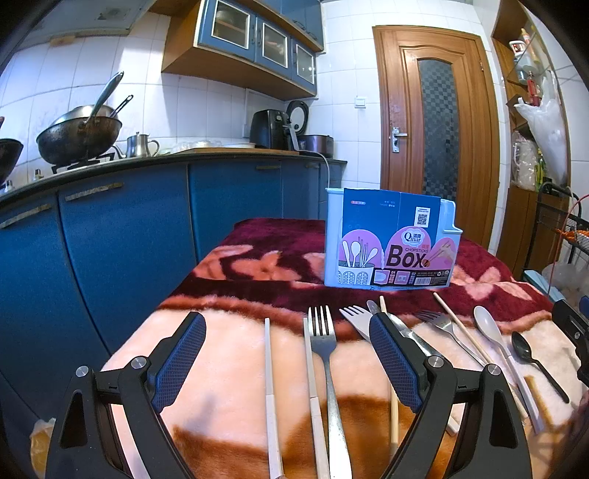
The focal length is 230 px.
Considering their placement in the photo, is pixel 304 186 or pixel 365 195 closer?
pixel 365 195

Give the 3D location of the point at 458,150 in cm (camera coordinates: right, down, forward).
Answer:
(109.8, -66.4, 106.6)

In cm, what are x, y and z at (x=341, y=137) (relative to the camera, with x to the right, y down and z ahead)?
(38.0, -83.6, 148.8)

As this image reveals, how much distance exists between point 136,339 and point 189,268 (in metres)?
0.51

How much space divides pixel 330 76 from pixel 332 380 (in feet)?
6.18

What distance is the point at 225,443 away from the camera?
0.315ft

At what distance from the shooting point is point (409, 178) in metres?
1.31

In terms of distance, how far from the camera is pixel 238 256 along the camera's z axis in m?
0.36

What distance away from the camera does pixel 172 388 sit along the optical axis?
0.218ft

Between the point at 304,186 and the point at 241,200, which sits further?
the point at 304,186

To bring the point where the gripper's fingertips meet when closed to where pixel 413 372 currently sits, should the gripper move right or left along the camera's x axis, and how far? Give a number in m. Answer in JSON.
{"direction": "right", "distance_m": 0.044}

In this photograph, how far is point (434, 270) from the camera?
0.25 m

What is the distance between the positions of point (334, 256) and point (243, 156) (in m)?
0.62

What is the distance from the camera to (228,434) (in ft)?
0.34

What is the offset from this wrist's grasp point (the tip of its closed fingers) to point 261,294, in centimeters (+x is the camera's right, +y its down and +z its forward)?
(-3.1, 1.3, 12.3)

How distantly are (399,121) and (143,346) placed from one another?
1.66 metres

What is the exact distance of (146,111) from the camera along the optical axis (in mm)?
770

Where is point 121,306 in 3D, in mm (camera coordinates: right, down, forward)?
(-446, 145, 472)

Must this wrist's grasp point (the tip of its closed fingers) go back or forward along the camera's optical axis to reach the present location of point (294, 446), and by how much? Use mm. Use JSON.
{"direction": "back", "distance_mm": 34}

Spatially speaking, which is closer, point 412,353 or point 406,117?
point 412,353

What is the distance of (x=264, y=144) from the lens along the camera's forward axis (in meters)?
1.17

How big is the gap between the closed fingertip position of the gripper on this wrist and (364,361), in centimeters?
8.5

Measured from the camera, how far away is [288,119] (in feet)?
3.88

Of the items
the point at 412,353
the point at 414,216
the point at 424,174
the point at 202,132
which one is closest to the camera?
the point at 412,353

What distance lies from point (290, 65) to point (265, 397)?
5.285ft

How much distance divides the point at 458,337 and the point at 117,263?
66.2cm

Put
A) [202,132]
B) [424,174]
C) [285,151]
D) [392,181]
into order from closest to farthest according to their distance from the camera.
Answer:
[285,151], [202,132], [424,174], [392,181]
